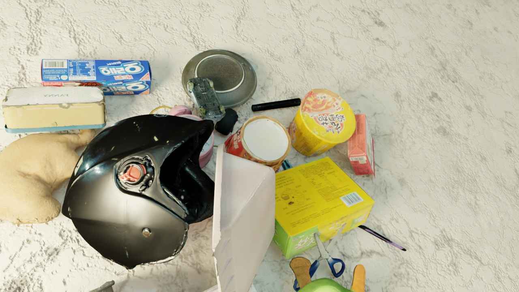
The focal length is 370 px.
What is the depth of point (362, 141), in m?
0.88
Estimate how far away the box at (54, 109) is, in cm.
69.8
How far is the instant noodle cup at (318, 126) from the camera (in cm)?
86.8
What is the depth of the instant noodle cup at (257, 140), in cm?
79.1
